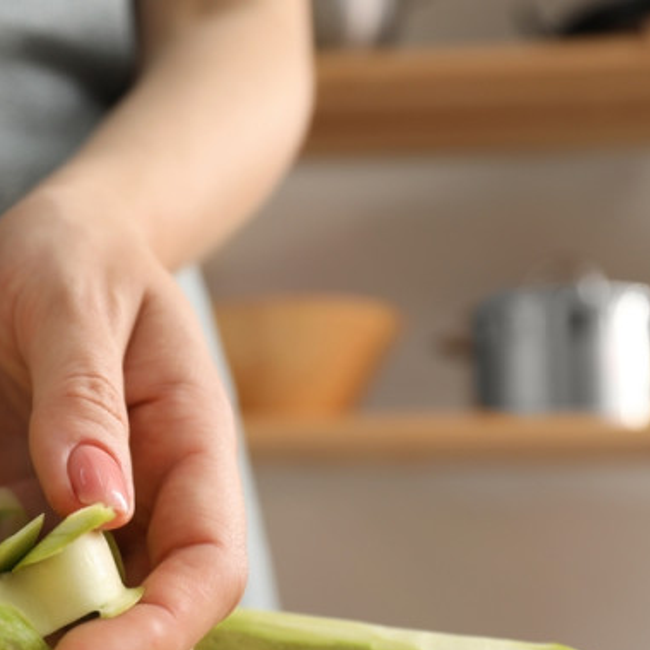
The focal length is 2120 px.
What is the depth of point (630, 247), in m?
2.255
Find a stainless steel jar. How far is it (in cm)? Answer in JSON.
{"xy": [568, 349], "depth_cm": 194.5}
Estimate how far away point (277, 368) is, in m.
1.957
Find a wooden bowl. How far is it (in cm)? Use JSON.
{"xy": [305, 351], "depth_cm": 194.3}
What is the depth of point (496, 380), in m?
1.990
